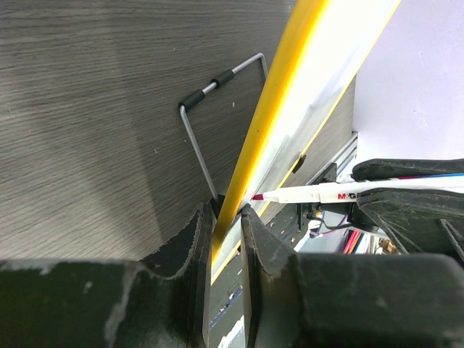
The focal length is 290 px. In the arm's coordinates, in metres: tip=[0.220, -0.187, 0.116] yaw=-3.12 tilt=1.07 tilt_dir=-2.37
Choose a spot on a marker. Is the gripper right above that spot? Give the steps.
Marker: pixel (330, 192)
Where the gripper would land: (114, 181)
Offset right in the image ≈ 0.023 m
Offset up in the image ≈ 0.013 m, after correcting for the viewing angle (in raw pixels, the point is below the landing spot)
Image right, in the arm's axes = (cos(yaw), sin(yaw)) = (cos(-3.12), sin(-3.12)) = (-1.000, -0.022)
Image up, in the arm's axes = (-sin(yaw), cos(yaw)) = (0.022, -1.000)
Move = offset right × image right + offset up × image up = 0.023 × (-1.000, -0.022) + 0.013 × (0.022, -1.000) = (-0.023, -0.014) m
Goal = tip + move = (0.220, -0.187) + (-0.023, -0.014) = (0.197, -0.201) m
Length of the move = √((-0.023)² + (-0.014)²) = 0.027 m
Lined up (within 0.02 m)? 0.027 ≥ 0.02, so no
